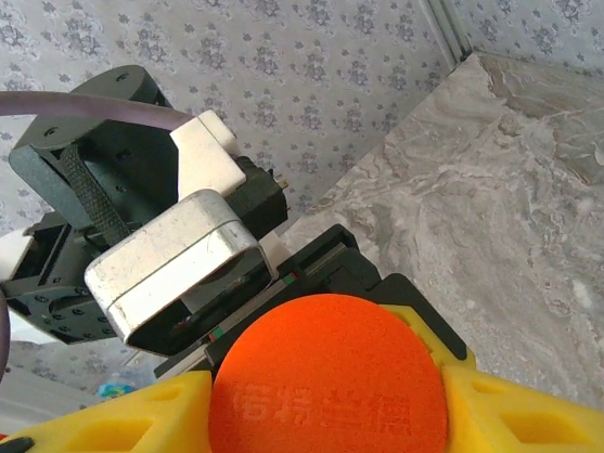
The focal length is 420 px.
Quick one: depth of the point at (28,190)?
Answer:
635 mm
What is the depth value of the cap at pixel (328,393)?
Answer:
84 mm
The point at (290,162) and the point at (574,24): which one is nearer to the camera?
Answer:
the point at (574,24)
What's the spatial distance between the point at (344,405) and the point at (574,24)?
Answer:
656 mm
